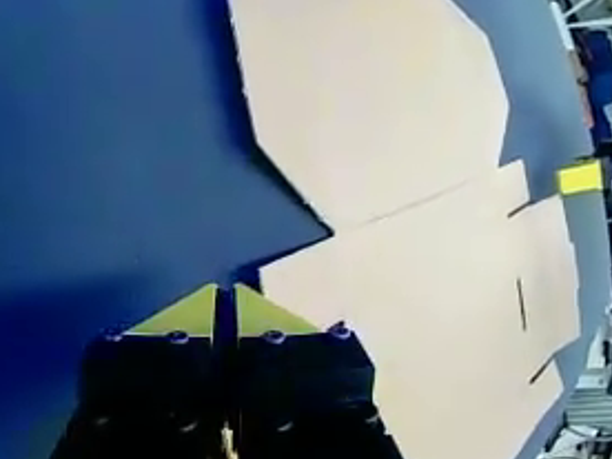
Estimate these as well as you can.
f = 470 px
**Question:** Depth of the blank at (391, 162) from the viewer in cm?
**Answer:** About 22.5 cm.

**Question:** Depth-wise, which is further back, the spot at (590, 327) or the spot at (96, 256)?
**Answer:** The spot at (590, 327).

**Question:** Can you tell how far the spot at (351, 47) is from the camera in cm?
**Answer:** About 21.6 cm.

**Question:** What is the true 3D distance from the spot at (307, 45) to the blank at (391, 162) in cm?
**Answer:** About 7.1 cm.

